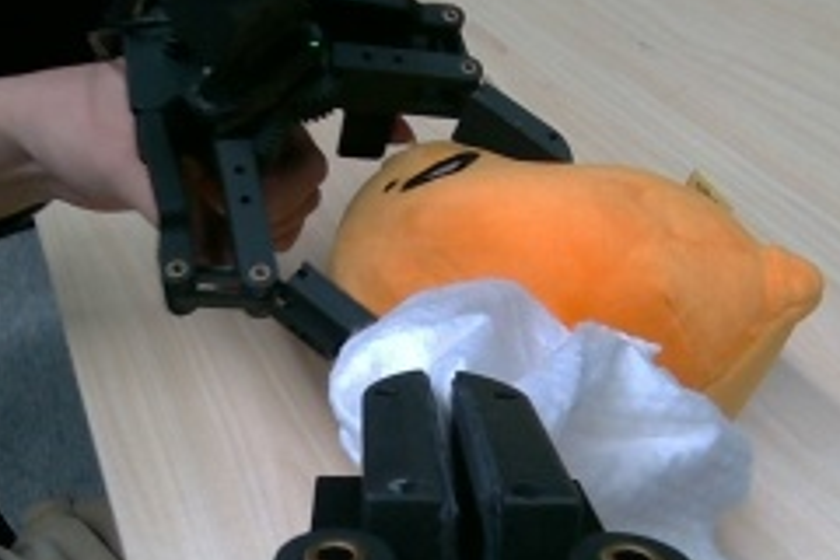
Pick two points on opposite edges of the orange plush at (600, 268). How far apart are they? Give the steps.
Actual size ~ 13.1 cm
Edges: (355, 198), (796, 324)
Apparent size = sqrt((796 - 355)**2 + (324 - 198)**2) = 459 px
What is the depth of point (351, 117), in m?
0.26
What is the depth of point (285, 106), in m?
0.23
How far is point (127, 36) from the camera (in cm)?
22.0
